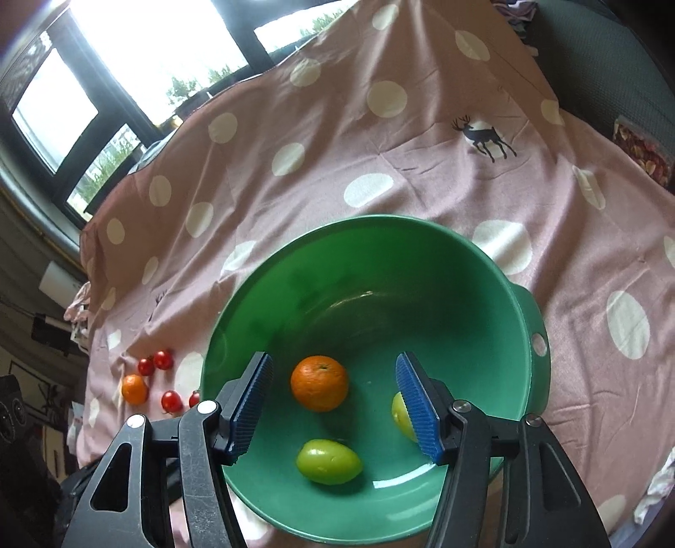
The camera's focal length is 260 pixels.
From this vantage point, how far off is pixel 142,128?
roughly 712mm
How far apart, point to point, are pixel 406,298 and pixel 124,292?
roughly 642mm
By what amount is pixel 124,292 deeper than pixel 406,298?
roughly 280mm
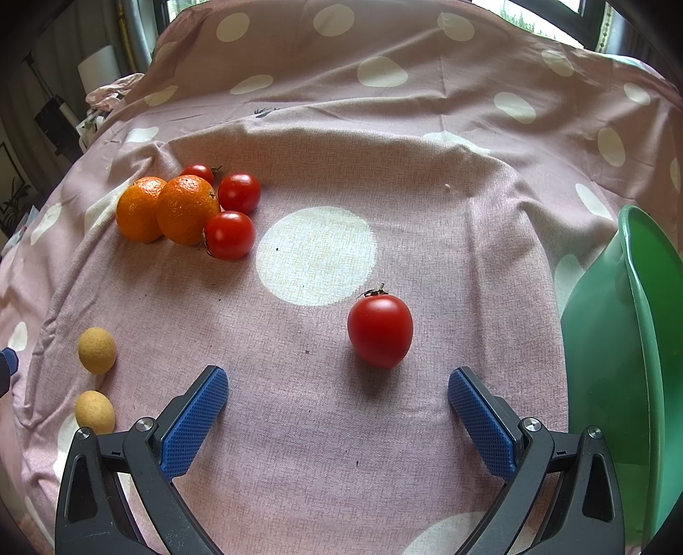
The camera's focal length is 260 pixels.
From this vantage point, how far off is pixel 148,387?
roughly 102mm
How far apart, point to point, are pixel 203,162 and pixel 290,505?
roughly 225mm
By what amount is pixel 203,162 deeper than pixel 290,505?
roughly 86mm
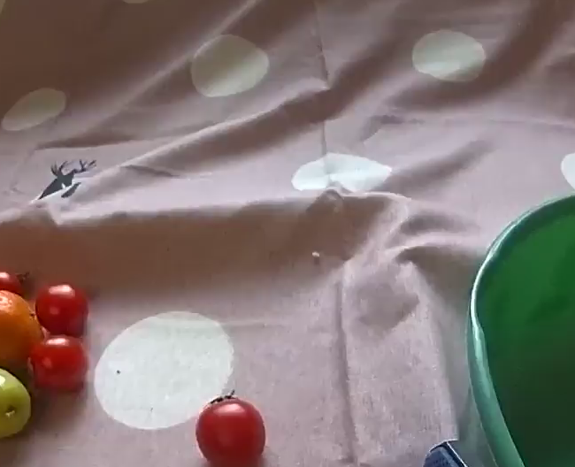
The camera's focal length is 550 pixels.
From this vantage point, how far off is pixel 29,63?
roughly 500mm
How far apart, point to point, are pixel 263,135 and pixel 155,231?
roughly 137mm
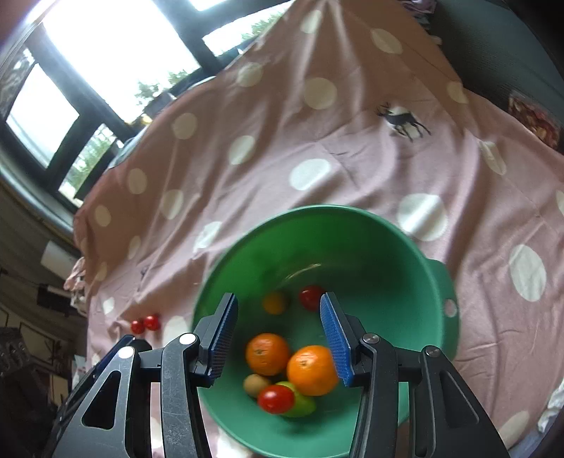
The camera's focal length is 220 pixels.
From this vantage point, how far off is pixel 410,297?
roughly 148mm
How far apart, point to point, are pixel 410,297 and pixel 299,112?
roughly 374mm
